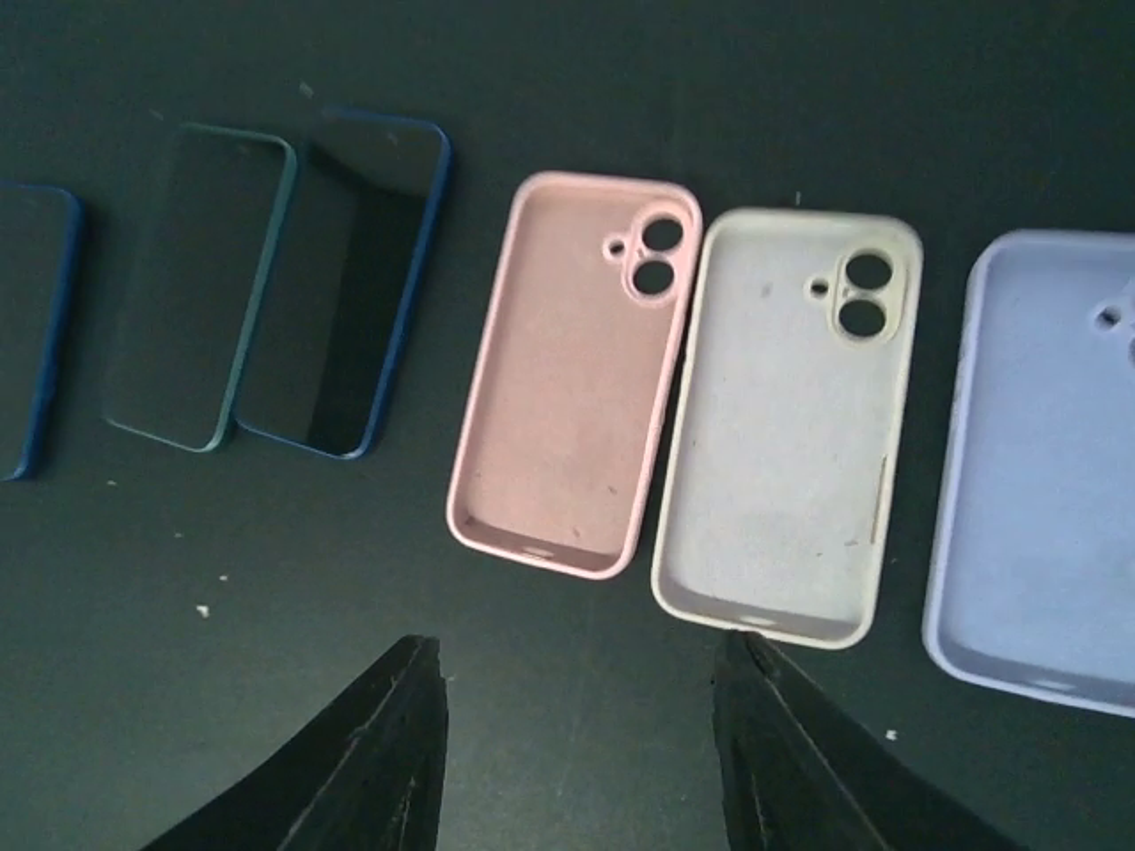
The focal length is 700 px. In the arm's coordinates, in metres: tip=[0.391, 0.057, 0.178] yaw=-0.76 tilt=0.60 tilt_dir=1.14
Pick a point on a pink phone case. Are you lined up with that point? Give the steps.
Pink phone case: pixel (564, 412)
Going straight down, the gripper lands at: (674, 564)
Error right in the picture ~ -0.042 m
Error up in the picture ~ 0.058 m
Picture right, in the arm's axes = (cos(yaw), sin(yaw)) = (cos(-0.76), sin(-0.76)) = (0.725, -0.689)
Picture up, in the arm's axes = (-sin(yaw), cos(yaw)) = (0.689, 0.725)
Move = error right * picture right + error up * picture up = -0.042 * (0.725, -0.689) + 0.058 * (0.689, 0.725) = (0.010, 0.071) m
Goal = tip + move = (0.391, 0.057) + (0.010, 0.071) = (0.401, 0.128) m
Distance to move = sqrt(0.010**2 + 0.071**2) = 0.072 m
Lined up (within 0.02 m)? 0.072 >= 0.02, so no
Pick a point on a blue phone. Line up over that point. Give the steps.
Blue phone: pixel (41, 217)
Going straight down, the gripper lands at: (674, 564)
Error right in the picture ~ -0.319 m
Error up in the picture ~ 0.170 m
Picture right, in the arm's axes = (cos(yaw), sin(yaw)) = (cos(-0.76), sin(-0.76)) = (0.725, -0.689)
Picture up, in the arm's axes = (-sin(yaw), cos(yaw)) = (0.689, 0.725)
Move = error right * picture right + error up * picture up = -0.319 * (0.725, -0.689) + 0.170 * (0.689, 0.725) = (-0.114, 0.343) m
Goal = tip + move = (0.391, 0.057) + (-0.114, 0.343) = (0.277, 0.400) m
Distance to move = sqrt((-0.114)**2 + 0.343**2) = 0.361 m
Lined up before moving (within 0.02 m)? 0.361 >= 0.02, so no
